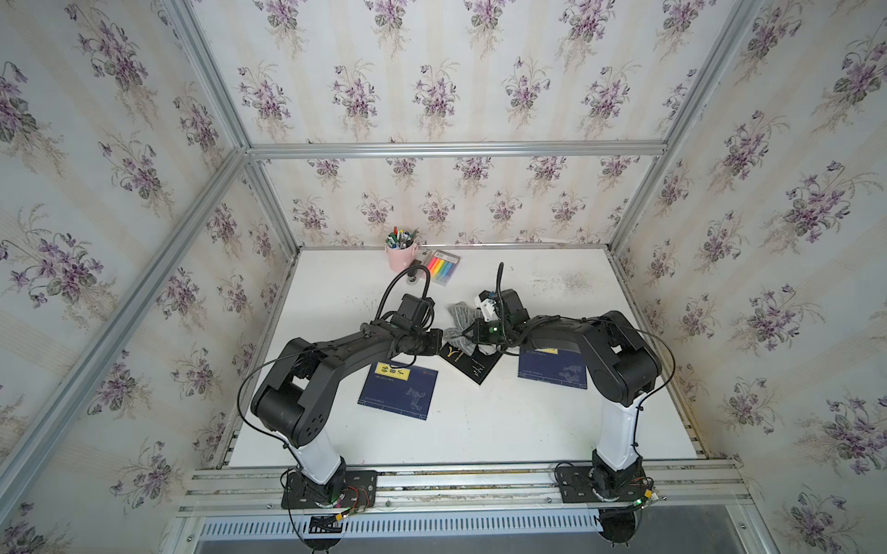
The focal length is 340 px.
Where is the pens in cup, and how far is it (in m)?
(399, 239), 1.127 m
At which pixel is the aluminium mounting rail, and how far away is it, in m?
(678, 487), 0.758 m
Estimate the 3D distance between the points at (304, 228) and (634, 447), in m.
1.148
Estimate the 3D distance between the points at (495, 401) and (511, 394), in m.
0.051
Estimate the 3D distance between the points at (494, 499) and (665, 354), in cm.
67.7
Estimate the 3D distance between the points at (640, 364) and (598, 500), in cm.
40.2
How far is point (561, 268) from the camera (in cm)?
117.3
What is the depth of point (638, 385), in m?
0.526
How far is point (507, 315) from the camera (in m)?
0.807
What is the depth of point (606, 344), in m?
0.587
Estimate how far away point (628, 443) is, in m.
0.603
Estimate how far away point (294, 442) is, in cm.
46.4
